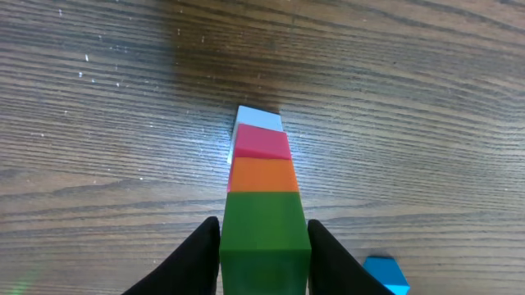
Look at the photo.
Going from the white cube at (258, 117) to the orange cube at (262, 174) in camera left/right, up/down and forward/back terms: 0 centimetres to the right, 3 centimetres down and 5 centimetres back.
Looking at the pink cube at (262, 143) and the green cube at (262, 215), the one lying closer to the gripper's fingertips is the green cube.
